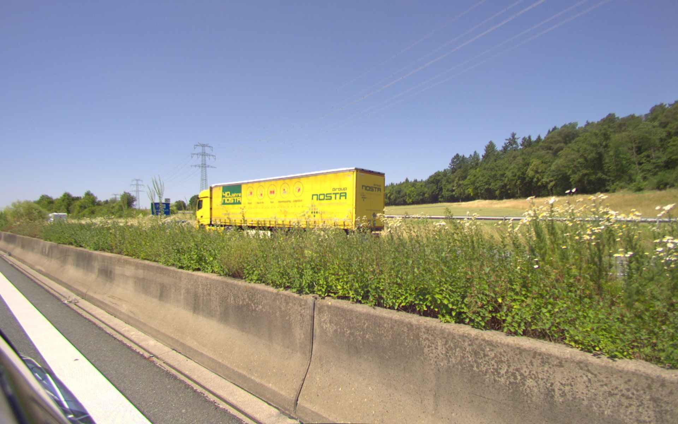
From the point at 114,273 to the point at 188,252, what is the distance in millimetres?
2552

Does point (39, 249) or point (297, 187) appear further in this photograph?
point (297, 187)

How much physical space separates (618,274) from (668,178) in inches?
3384

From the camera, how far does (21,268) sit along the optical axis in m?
11.2

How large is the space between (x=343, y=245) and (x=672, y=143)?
103m

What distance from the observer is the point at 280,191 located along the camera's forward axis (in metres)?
20.8

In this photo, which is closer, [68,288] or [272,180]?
[68,288]

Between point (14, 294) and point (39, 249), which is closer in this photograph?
point (14, 294)

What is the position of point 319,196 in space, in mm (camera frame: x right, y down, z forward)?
(-749, -725, 18594)

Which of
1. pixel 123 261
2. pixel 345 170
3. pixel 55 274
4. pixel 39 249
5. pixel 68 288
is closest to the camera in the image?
pixel 123 261

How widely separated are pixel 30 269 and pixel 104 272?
680 cm

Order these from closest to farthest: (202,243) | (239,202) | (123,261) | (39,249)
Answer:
1. (202,243)
2. (123,261)
3. (39,249)
4. (239,202)

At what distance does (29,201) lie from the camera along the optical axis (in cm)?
1917

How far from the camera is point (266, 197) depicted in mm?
21633

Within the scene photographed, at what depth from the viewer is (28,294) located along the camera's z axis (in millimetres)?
6990

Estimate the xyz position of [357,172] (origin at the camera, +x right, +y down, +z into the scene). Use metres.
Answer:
(1.14, -1.80, 16.92)

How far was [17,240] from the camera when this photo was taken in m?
14.5

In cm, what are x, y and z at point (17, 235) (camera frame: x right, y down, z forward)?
(-1338, 103, 1493)

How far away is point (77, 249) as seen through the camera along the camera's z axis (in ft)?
25.7

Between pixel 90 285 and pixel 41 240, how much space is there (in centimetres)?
593

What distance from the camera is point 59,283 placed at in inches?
319

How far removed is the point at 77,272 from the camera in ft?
24.9

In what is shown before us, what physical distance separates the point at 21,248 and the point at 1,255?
131 inches
